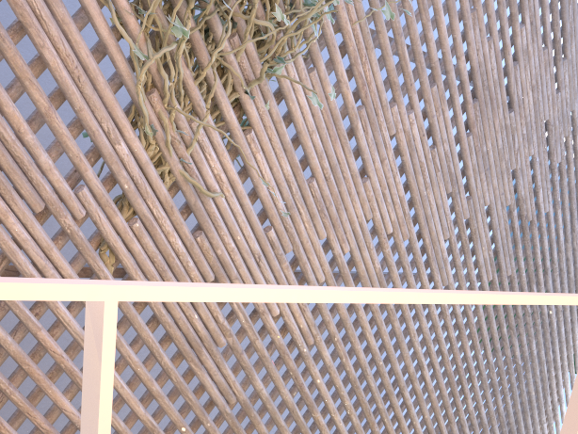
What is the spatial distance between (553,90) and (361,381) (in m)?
1.62

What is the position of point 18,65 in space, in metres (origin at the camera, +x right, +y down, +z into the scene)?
(-0.58, -0.31, 1.86)

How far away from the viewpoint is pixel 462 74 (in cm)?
334

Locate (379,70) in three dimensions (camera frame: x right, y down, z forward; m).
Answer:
(0.29, -0.44, 2.91)

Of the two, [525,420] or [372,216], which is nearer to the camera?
[372,216]

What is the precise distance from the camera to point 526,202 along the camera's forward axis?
157 inches

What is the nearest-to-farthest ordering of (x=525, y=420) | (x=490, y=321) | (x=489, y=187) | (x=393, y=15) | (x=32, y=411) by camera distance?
1. (x=32, y=411)
2. (x=393, y=15)
3. (x=489, y=187)
4. (x=490, y=321)
5. (x=525, y=420)

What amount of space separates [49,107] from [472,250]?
236cm

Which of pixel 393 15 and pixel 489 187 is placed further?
pixel 489 187

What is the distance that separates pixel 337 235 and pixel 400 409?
96 centimetres

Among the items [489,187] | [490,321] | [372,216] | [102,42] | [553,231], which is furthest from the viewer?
[553,231]

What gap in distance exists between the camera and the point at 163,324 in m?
2.26

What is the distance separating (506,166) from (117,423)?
90.0 inches

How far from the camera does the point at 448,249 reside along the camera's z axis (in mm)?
3619

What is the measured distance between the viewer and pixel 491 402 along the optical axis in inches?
162

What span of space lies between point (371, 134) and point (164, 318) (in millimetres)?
1054

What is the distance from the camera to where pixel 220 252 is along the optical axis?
7.88 feet

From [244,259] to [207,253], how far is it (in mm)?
175

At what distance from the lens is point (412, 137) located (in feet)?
10.3

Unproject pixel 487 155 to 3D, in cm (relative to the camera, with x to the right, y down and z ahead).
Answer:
(82, -22, 359)

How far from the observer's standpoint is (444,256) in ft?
11.4

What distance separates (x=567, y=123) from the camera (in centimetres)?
418

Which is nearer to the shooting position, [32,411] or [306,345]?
[32,411]
